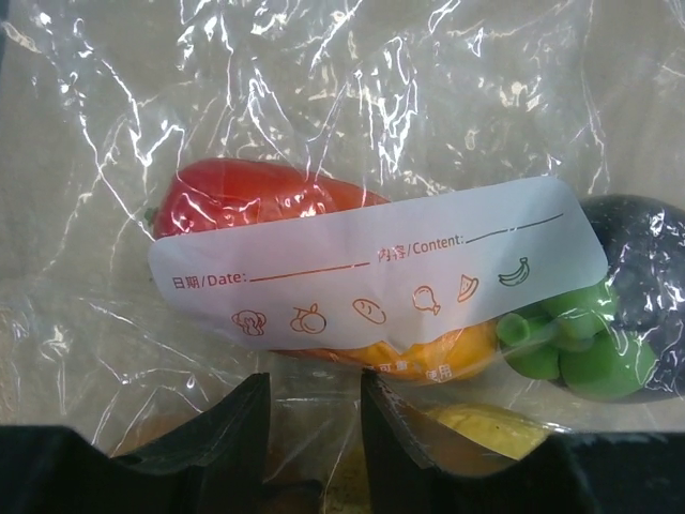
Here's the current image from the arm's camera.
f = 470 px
Q: 2 centimeters of clearance, enough for the white label at (395, 273)? Yes or no?
A: No
Q: Report the longest visible dimension of the white label at (395, 273). Use cm.
A: 11.1 centimeters
